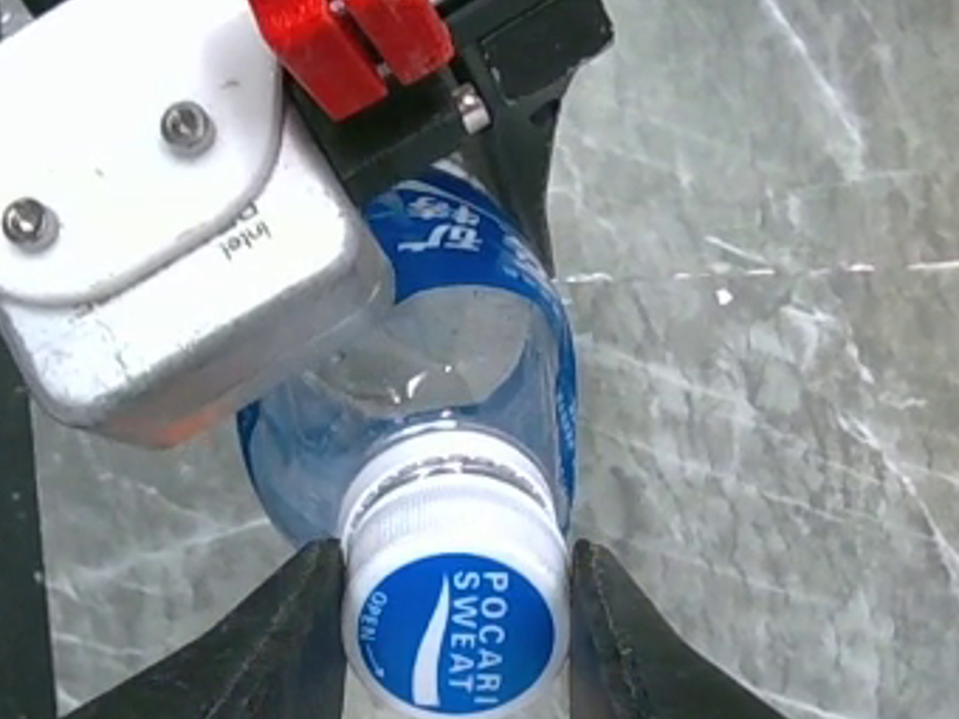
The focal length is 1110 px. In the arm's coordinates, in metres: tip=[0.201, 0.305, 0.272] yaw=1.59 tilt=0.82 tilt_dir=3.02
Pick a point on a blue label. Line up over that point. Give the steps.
Blue label: pixel (452, 635)
Going straight down, the gripper lands at: (455, 571)
Gap right in the picture: about -0.002 m
Gap up in the picture: about -0.005 m
Picture right, in the arm's axes = (cos(yaw), sin(yaw)) = (cos(1.59), sin(1.59)) = (-0.019, 1.000)
Picture up, in the arm's axes = (-sin(yaw), cos(yaw)) = (-1.000, -0.019)
Move = gap right * picture right + gap up * picture up = -0.002 * (-0.019, 1.000) + (-0.005) * (-1.000, -0.019) = (0.005, -0.002) m
New position = tip + move = (0.201, 0.305) + (0.005, -0.002) = (0.206, 0.303) m
Length of the move = sqrt(0.005^2 + (-0.002)^2) = 0.005 m
Lined up before moving (within 0.02 m)? 0.005 < 0.02, so yes
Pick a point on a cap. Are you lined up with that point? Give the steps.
Cap: pixel (452, 531)
Going straight down, the gripper lands at: (455, 571)
Gap right in the picture: about -0.002 m
Gap up in the picture: about 0.008 m
Picture right, in the arm's axes = (cos(yaw), sin(yaw)) = (cos(1.59), sin(1.59)) = (-0.019, 1.000)
Picture up, in the arm's axes = (-sin(yaw), cos(yaw)) = (-1.000, -0.019)
Move = gap right * picture right + gap up * picture up = -0.002 * (-0.019, 1.000) + 0.008 * (-1.000, -0.019) = (-0.008, -0.002) m
New position = tip + move = (0.201, 0.305) + (-0.008, -0.002) = (0.193, 0.303) m
Length of the move = sqrt((-0.008)^2 + (-0.002)^2) = 0.008 m
Lined up (within 0.02 m)? 0.008 < 0.02, so yes
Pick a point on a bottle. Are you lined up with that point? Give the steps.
Bottle: pixel (421, 452)
Going straight down, the gripper lands at: (455, 571)
Gap right in the picture: about -0.005 m
Gap up in the picture: about 0.016 m
Picture right, in the arm's axes = (cos(yaw), sin(yaw)) = (cos(1.59), sin(1.59)) = (-0.019, 1.000)
Picture up, in the arm's axes = (-sin(yaw), cos(yaw)) = (-1.000, -0.019)
Move = gap right * picture right + gap up * picture up = -0.005 * (-0.019, 1.000) + 0.016 * (-1.000, -0.019) = (-0.016, -0.005) m
New position = tip + move = (0.201, 0.305) + (-0.016, -0.005) = (0.185, 0.300) m
Length of the move = sqrt((-0.016)^2 + (-0.005)^2) = 0.017 m
Lined up (within 0.02 m)? 0.017 < 0.02, so yes
